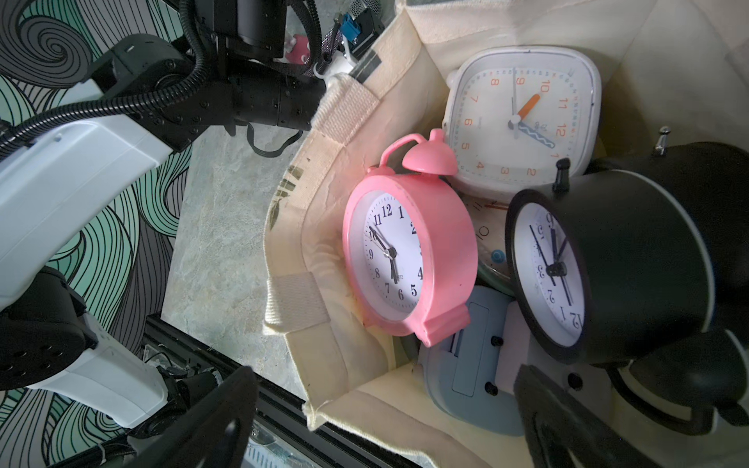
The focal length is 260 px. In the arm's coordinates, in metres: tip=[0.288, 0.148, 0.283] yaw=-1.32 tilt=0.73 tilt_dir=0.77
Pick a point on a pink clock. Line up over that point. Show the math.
Pink clock: pixel (405, 259)
Where the gripper would land: (432, 338)
Gap right in the image ≈ -0.019 m
Gap up in the image ≈ 0.045 m
Image right, in the arm's axes = (cos(yaw), sin(yaw)) = (cos(-1.32), sin(-1.32)) = (0.248, -0.969)
Image up, in the arm's axes = (-sin(yaw), cos(yaw)) = (0.969, 0.248)
Move = gap right · image right + gap up · image up = -0.019 · (0.248, -0.969) + 0.045 · (0.969, 0.248) = (0.039, 0.030) m
Goal = tip + move = (0.288, 0.148) + (0.039, 0.030) = (0.327, 0.178) m
Distance to move = √(0.039² + 0.030²) = 0.049 m
Lined up before the move (within 0.02 m)? 0.049 ≥ 0.02, so no
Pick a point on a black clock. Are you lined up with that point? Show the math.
Black clock: pixel (607, 263)
Where the gripper would land: (432, 338)
Gap right in the image ≈ 0.081 m
Gap up in the image ≈ 0.040 m
Image right, in the arm's axes = (cos(yaw), sin(yaw)) = (cos(-1.32), sin(-1.32)) = (0.248, -0.969)
Image up, in the arm's axes = (-sin(yaw), cos(yaw)) = (0.969, 0.248)
Move = gap right · image right + gap up · image up = 0.081 · (0.248, -0.969) + 0.040 · (0.969, 0.248) = (0.059, -0.069) m
Goal = tip + move = (0.288, 0.148) + (0.059, -0.069) = (0.347, 0.079) m
Distance to move = √(0.059² + (-0.069)²) = 0.091 m
Lined up (within 0.02 m)? 0.091 ≥ 0.02, so no
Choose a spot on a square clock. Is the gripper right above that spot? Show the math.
Square clock: pixel (523, 117)
Where the gripper would land: (432, 338)
Gap right in the image ≈ 0.059 m
Gap up in the image ≈ 0.130 m
Image right, in the arm's axes = (cos(yaw), sin(yaw)) = (cos(-1.32), sin(-1.32)) = (0.248, -0.969)
Image up, in the arm's axes = (-sin(yaw), cos(yaw)) = (0.969, 0.248)
Move = gap right · image right + gap up · image up = 0.059 · (0.248, -0.969) + 0.130 · (0.969, 0.248) = (0.141, -0.025) m
Goal = tip + move = (0.288, 0.148) + (0.141, -0.025) = (0.429, 0.123) m
Distance to move = √(0.141² + (-0.025)²) = 0.143 m
Lined up (within 0.02 m)? 0.143 ≥ 0.02, so no
